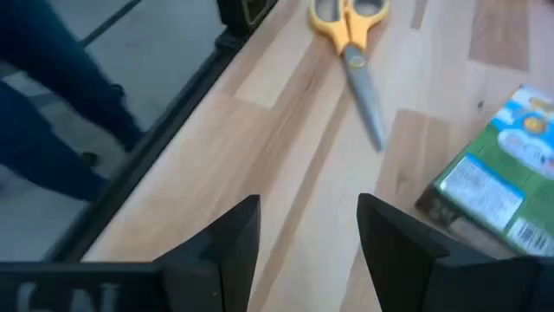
Prompt: Before approaching the yellow-handled scissors, how far must I move horizontally and vertically to be lined up?
Response: Right: 5.6 cm, up: 8.1 cm

Prompt: What's the remaining forward stroke to the yellow-handled scissors?
Response: 19.5 cm

